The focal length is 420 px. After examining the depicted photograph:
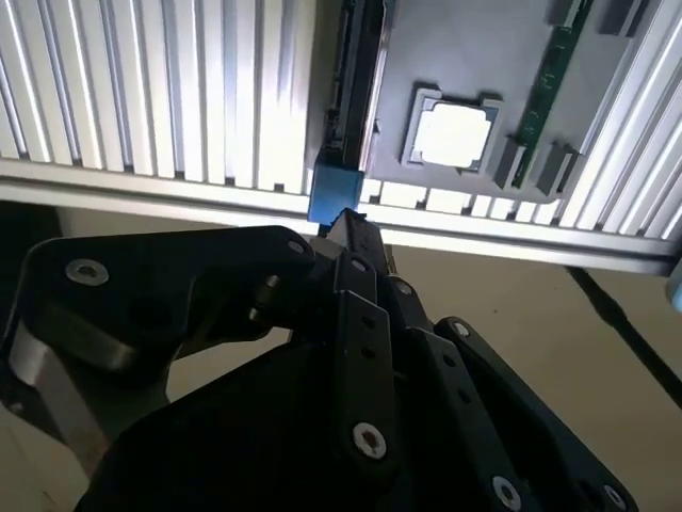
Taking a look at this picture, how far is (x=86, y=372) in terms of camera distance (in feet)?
0.219

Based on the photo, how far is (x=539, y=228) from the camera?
0.367 meters

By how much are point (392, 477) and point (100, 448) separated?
44mm

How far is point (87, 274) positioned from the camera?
0.073 metres

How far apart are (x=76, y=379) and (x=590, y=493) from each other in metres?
0.093

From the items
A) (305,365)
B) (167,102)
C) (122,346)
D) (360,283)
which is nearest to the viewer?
(122,346)

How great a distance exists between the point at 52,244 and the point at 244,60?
0.264m

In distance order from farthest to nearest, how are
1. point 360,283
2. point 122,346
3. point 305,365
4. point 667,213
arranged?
1. point 667,213
2. point 360,283
3. point 305,365
4. point 122,346

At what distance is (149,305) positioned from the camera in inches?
2.90

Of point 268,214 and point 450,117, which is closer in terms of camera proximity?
point 450,117

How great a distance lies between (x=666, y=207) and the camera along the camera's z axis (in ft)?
1.151

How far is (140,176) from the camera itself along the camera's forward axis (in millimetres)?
354

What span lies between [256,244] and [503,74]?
10.26 inches

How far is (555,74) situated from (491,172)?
0.262ft

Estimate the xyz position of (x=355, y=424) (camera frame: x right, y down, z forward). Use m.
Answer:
(0.003, 0.027, 0.067)

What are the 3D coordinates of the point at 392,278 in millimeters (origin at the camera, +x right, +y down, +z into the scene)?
(16, 7, 125)

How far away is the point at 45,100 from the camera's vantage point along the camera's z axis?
0.318 meters

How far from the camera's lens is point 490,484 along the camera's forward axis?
2.56 inches

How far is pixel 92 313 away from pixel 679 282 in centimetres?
43.6

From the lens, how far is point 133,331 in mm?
67

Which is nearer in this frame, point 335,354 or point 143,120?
point 335,354

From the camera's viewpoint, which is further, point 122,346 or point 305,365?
point 305,365

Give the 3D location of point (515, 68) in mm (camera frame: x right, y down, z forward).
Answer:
(121, -128, 289)
